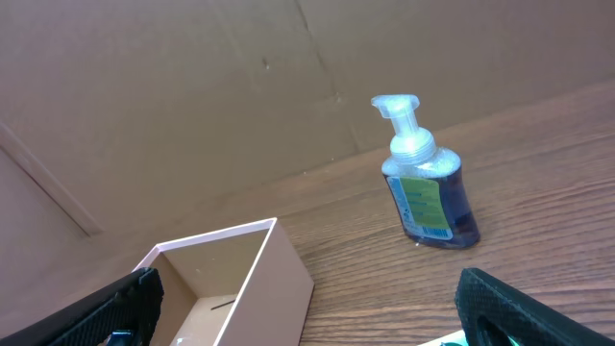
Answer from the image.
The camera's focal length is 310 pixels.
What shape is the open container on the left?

It is a rectangular box with an open top.

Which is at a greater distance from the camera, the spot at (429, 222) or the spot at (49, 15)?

The spot at (49, 15) is more distant.

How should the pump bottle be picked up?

Grip its body, keep it upright and avoid pressing the pump.

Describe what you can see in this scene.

A wooden surface holds a pump bottle of dark blue liquid and an open white box. A plain greyish-brown wall or panel stands behind them. Two dark gripper fingers show at the lower edges, with part of a white and teal item between them.

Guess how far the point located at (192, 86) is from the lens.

Roughly 63.9 centimetres.

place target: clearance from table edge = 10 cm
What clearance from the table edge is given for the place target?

The clearance given is 10 cm.

